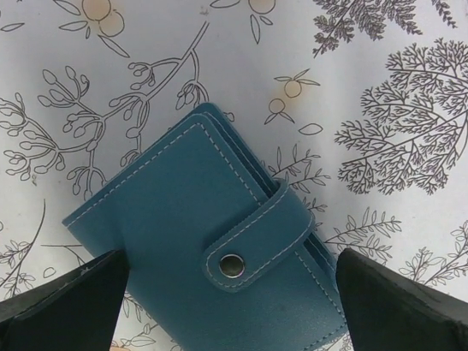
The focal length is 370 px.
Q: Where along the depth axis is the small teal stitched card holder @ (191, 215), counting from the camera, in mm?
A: 137 millimetres
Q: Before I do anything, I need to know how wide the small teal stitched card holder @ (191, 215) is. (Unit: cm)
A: 10.3 centimetres
